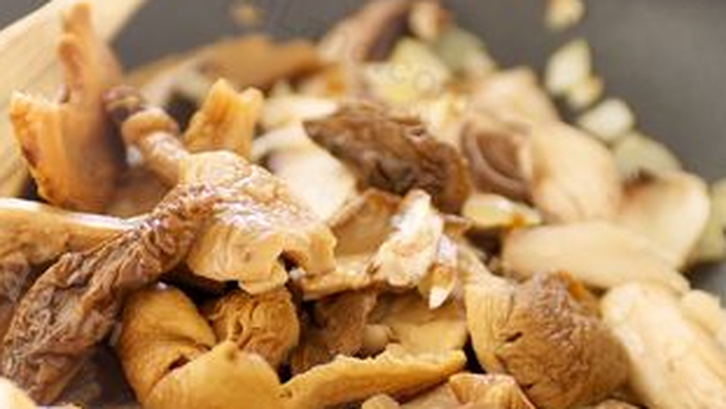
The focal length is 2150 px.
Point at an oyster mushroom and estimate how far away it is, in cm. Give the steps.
Position in the image: (232, 372)
Edge pixels: (122, 365), (461, 368)
Size in pixels = sqrt((461 - 122)^2 + (368 - 365)^2) = 339 px
Actual size: about 5.4 cm
Depth = focal length * actual size / size in pixels = 2150 * 5.4 / 339 = 34.2 cm
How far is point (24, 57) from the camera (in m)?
0.41
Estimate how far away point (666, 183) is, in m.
0.43
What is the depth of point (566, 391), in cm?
36.6
